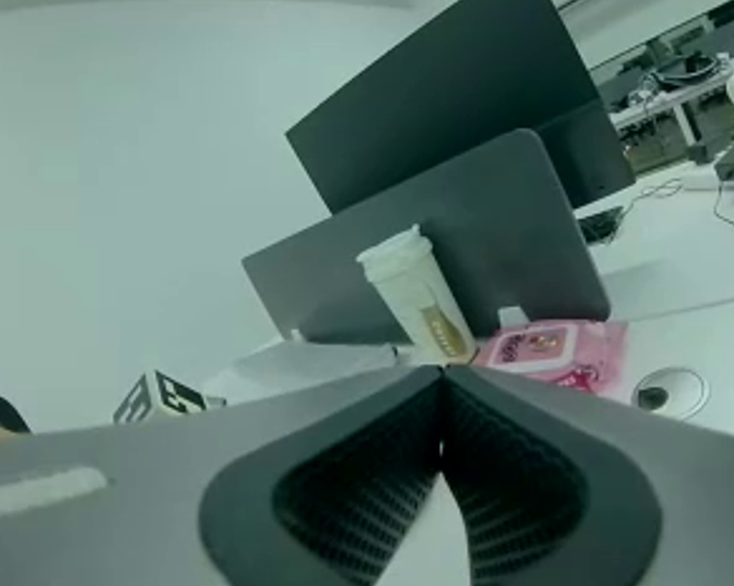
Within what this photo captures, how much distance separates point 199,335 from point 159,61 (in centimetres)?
136.8

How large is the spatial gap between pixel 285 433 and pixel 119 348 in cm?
172.5

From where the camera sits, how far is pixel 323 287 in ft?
2.450

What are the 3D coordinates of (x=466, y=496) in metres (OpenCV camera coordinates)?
(0.026, 0.060, 0.108)

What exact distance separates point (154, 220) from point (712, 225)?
1892 mm

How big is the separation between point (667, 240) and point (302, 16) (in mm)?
2718

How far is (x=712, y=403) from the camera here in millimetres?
232

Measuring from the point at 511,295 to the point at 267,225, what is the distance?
65.65 inches

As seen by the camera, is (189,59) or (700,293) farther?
(189,59)

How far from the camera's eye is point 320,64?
225.3cm

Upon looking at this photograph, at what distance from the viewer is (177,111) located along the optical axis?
1703 mm

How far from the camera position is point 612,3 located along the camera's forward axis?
2082mm

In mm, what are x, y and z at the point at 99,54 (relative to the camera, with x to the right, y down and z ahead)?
(-1379, -1041, 1483)

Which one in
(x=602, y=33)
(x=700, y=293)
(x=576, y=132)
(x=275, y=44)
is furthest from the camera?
(x=602, y=33)

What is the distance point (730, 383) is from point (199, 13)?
2625mm

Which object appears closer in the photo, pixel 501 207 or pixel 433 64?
pixel 501 207

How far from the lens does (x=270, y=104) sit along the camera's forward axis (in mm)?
2011

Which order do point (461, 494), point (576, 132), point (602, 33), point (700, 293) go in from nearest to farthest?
point (461, 494), point (700, 293), point (576, 132), point (602, 33)

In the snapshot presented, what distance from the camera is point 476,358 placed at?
44.1 cm

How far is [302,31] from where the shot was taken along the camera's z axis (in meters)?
2.205

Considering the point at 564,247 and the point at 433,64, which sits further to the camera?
the point at 433,64

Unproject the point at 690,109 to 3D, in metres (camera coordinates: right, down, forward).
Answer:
(2.419, -1.252, 1.970)

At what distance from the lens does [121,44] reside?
5.078 ft
